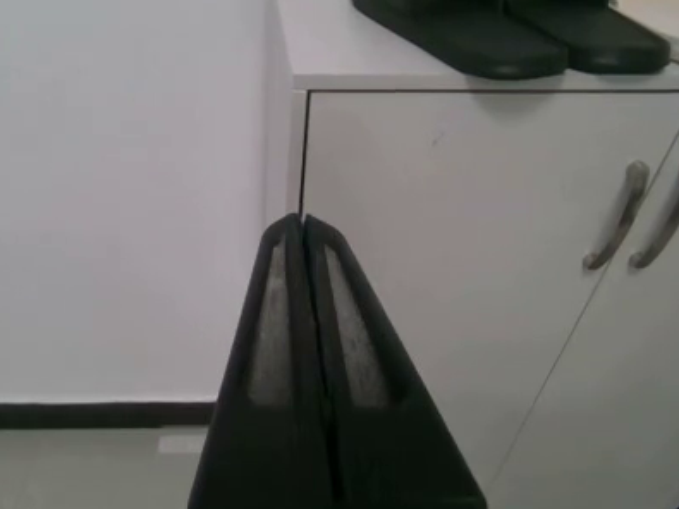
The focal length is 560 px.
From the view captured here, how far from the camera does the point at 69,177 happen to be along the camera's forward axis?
0.593 meters

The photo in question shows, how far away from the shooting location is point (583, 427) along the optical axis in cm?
58.0

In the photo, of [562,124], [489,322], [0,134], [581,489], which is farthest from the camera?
[581,489]

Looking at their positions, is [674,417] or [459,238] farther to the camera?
[674,417]

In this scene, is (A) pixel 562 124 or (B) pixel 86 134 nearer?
(A) pixel 562 124

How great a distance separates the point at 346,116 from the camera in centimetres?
31.4

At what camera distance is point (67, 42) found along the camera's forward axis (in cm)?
50.9

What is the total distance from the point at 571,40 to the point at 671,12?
0.110m

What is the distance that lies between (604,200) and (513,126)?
0.317 feet

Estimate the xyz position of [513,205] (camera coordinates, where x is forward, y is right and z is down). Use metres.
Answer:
(0.381, 0.109, -0.032)

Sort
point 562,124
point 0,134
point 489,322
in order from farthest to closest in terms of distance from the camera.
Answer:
point 0,134, point 489,322, point 562,124

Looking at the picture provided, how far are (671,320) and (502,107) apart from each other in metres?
0.268

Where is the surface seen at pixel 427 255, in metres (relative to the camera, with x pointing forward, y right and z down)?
(0.396, 0.057, 0.000)

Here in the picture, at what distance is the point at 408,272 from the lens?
1.320 feet

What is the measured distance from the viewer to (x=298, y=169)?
1.076 feet

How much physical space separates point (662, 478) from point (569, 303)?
0.351 m

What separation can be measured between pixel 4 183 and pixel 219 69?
0.912ft

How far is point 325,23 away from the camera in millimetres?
370

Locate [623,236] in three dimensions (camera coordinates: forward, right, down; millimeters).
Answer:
(406, 187, -12)

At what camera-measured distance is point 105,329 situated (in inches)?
29.19

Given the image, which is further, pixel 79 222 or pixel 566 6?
pixel 79 222

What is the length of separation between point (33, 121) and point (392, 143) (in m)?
0.418

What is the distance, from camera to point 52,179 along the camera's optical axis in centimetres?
58.9
